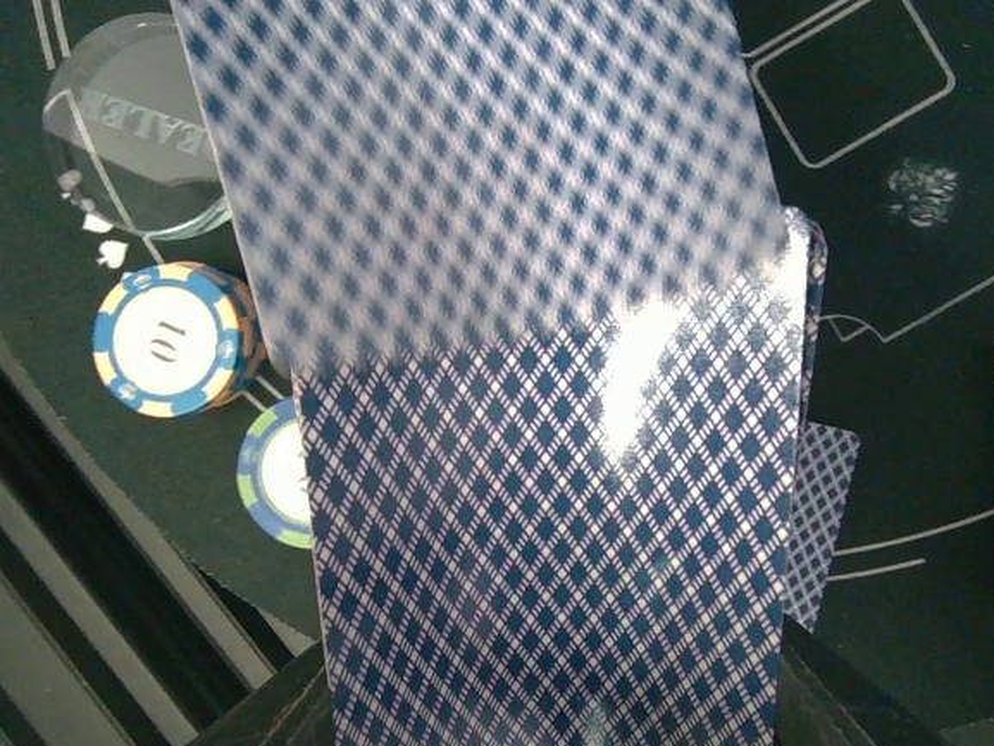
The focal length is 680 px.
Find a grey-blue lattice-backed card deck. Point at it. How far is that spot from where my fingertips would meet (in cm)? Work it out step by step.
Where the fingertips would meet: pixel (563, 650), depth ~ 9.6 cm
Grey-blue lattice-backed card deck: pixel (460, 173), depth ~ 6.7 cm
Ahead = object depth - fingertip depth = 6.7 - 9.6 = -2.9 cm
Right of the fingertips ~ -1.1 cm
Down from the fingertips ~ -5.7 cm
Total distance = sqrt(ahead**2 + right**2 + down**2) = sqrt((-2.9)**2 + (-1.1)**2 + (-5.7)**2) = 6.5 cm
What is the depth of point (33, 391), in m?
0.210
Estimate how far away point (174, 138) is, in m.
0.185
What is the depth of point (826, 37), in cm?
18.1
